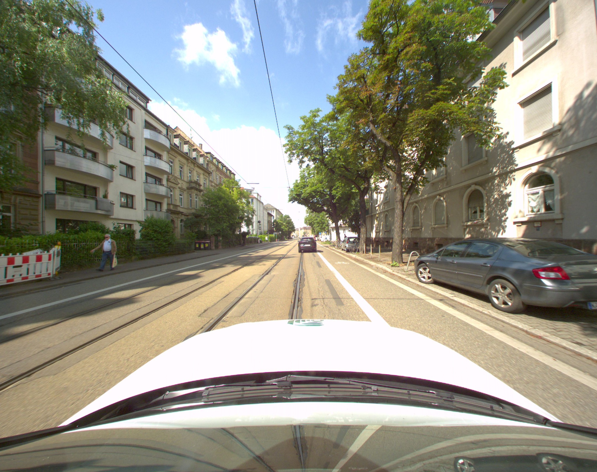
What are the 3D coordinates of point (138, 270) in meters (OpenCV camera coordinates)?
(-8.37, 1.79, 11.37)

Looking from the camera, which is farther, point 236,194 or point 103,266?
point 236,194

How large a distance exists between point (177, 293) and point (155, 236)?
44.4 ft

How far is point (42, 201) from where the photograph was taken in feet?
48.2

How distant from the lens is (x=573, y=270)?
3.75m

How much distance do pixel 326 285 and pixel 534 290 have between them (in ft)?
14.8

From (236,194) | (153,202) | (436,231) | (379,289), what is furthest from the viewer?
(236,194)

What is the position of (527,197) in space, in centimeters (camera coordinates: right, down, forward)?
(905, -147, 899)

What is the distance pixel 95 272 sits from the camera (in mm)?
10280

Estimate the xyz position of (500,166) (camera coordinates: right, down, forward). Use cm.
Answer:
(882, -299, 997)

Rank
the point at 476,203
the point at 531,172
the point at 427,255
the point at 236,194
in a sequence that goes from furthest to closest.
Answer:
the point at 236,194 → the point at 476,203 → the point at 531,172 → the point at 427,255

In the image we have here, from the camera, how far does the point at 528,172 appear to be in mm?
8679

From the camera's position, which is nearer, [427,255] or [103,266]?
[427,255]

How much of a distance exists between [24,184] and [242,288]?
37.7ft

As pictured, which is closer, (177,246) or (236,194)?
(177,246)

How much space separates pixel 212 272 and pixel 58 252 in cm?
572

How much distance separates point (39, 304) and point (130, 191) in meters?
20.3

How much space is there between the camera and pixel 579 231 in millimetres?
7121

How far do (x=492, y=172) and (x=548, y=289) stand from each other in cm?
879

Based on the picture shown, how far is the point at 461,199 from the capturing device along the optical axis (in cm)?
1243

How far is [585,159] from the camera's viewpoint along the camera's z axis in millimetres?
6929

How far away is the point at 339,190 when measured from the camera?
22383 millimetres

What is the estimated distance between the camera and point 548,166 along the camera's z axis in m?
8.01
